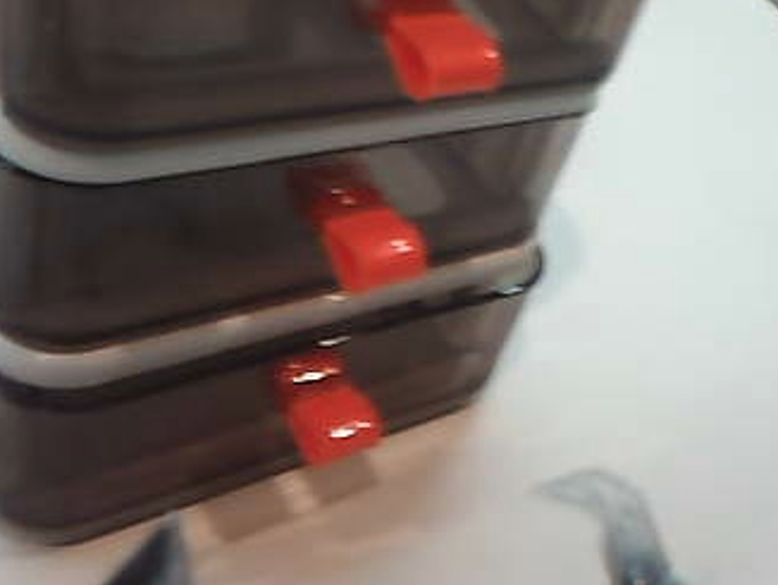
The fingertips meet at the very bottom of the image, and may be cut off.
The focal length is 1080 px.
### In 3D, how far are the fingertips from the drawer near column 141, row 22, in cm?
10.3 centimeters

